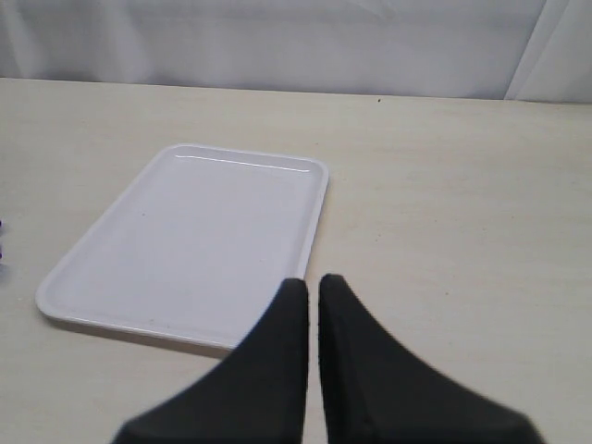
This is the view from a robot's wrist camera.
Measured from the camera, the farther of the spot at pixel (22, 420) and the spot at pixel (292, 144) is the spot at pixel (292, 144).
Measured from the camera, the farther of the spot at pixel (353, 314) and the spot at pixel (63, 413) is the spot at pixel (63, 413).
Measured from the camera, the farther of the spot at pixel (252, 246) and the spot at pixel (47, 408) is the spot at pixel (252, 246).
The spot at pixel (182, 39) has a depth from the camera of 65.1 cm.
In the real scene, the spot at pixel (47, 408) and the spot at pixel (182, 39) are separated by 51.9 cm, point to point.
